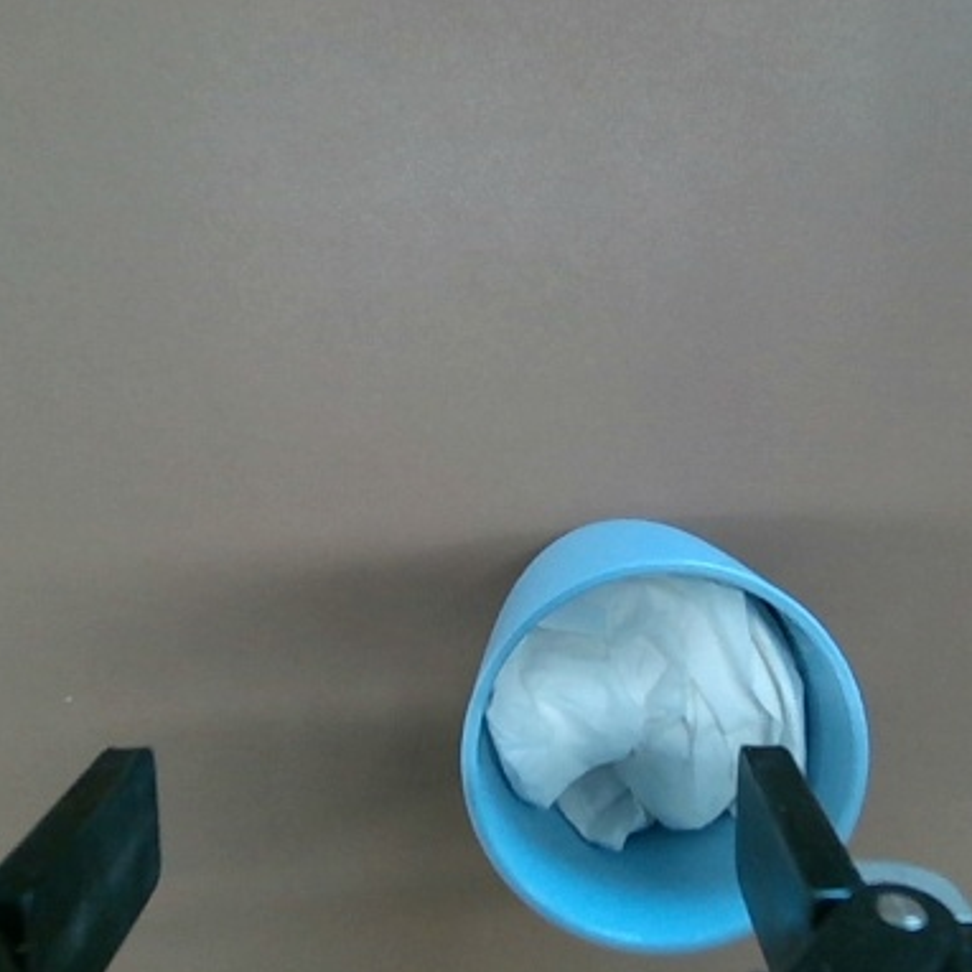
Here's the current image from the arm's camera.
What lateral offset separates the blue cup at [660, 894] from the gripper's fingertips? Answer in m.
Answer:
0.04 to the right
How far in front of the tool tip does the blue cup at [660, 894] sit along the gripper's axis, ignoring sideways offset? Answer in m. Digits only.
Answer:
0.04
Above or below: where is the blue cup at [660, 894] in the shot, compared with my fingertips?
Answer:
below
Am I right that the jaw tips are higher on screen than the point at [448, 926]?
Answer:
yes
